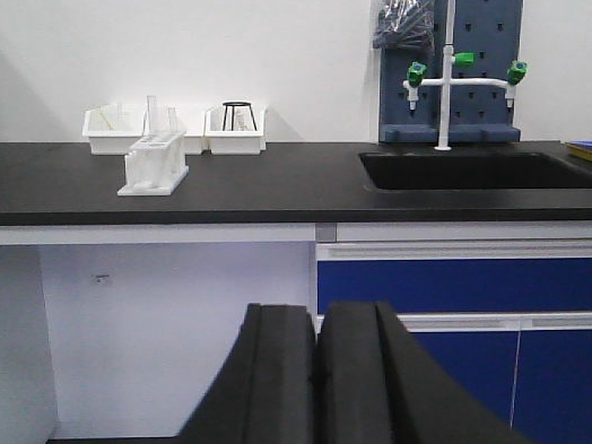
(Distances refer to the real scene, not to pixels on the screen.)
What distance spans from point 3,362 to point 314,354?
4.421 ft

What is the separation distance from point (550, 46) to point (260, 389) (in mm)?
1791

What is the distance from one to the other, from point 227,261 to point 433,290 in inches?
22.44

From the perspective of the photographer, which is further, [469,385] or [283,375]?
[469,385]

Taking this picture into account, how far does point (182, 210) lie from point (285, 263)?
0.490m

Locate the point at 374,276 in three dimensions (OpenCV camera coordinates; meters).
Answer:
(0.146, 0.101, 1.038)

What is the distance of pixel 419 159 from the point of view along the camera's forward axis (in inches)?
58.46

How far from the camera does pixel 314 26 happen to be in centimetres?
160.3

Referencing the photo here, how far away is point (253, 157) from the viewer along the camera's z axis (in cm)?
145.4

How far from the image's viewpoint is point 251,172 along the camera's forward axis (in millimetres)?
1277

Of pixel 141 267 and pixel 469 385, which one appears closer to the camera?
pixel 469 385

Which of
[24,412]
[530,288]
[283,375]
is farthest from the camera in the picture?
[24,412]

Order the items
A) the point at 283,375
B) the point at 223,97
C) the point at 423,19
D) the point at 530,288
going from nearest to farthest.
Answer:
the point at 283,375 < the point at 530,288 < the point at 423,19 < the point at 223,97

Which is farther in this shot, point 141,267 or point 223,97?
point 223,97

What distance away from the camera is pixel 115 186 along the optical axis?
3.788 ft

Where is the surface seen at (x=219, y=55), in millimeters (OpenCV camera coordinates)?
(-223, -488, 1628)

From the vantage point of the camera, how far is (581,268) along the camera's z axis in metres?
1.031

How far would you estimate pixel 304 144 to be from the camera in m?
1.667

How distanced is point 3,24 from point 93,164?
0.581 meters

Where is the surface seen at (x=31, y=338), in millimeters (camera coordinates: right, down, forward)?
(-630, 276, 1380)

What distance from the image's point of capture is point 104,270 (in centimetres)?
142.2

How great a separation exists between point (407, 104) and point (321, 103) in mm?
256

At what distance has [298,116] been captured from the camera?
168.2cm
